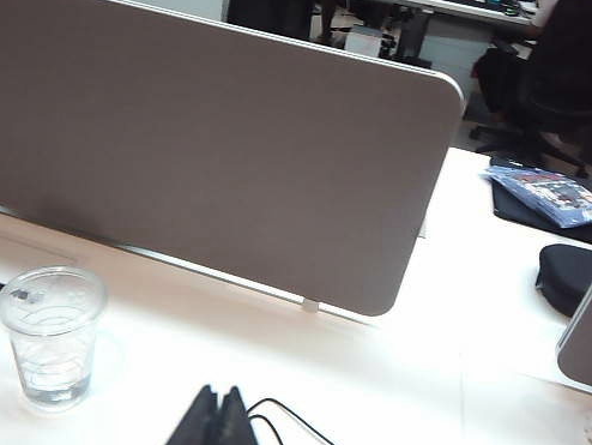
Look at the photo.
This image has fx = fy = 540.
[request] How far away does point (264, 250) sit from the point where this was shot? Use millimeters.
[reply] 704 millimeters.
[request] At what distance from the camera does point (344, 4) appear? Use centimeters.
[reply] 362.4 centimeters.
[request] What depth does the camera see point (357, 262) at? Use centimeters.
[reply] 67.9 centimeters.
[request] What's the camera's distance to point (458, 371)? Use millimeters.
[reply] 700 millimeters.
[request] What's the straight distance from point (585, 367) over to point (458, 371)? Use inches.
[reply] 5.8 inches.
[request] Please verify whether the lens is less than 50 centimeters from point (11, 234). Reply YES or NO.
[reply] NO.
